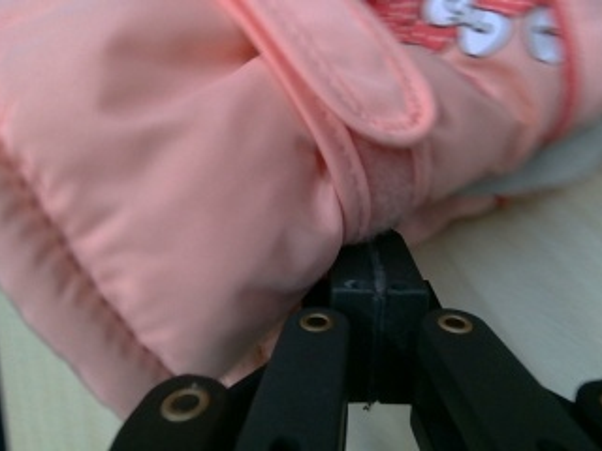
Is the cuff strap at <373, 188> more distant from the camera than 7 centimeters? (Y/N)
Y.
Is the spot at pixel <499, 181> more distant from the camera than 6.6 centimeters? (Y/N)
Y.
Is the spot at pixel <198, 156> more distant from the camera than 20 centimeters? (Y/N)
N.
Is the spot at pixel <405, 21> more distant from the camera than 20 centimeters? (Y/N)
N.
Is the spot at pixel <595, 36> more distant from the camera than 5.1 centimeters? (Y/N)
Y.
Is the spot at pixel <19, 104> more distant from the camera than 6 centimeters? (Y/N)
Y.
